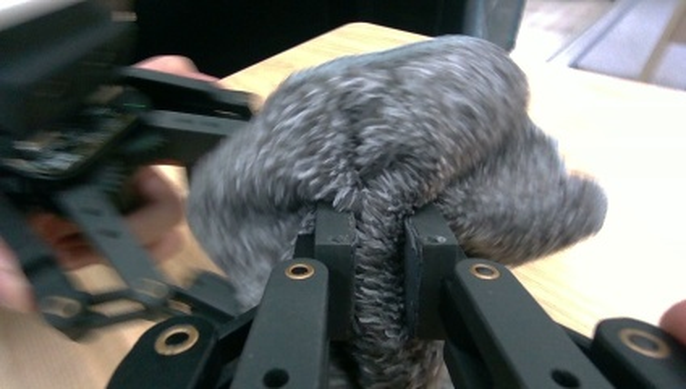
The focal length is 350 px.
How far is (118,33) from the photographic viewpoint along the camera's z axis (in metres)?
0.116

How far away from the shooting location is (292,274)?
0.068m

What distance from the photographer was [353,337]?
0.086m

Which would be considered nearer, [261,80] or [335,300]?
[335,300]

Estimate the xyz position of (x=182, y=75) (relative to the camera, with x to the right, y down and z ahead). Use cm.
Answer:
(-6.8, -5.1, 15.0)

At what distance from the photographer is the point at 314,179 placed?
86mm

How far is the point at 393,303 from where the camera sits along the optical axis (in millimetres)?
87

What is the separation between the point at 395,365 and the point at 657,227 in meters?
0.260

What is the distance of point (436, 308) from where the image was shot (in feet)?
0.260

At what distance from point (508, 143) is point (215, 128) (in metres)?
0.109

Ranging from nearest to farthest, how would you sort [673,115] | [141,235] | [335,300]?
[335,300], [141,235], [673,115]

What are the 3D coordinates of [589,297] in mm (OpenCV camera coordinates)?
(150, 62, 211)

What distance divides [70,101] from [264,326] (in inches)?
4.54

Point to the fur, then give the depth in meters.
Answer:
(405, 122), 0.087 meters

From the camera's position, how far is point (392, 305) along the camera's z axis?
8.6 cm

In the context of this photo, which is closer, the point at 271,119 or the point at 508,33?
the point at 271,119

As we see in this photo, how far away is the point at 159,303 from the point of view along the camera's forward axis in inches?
4.09

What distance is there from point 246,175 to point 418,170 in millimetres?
43
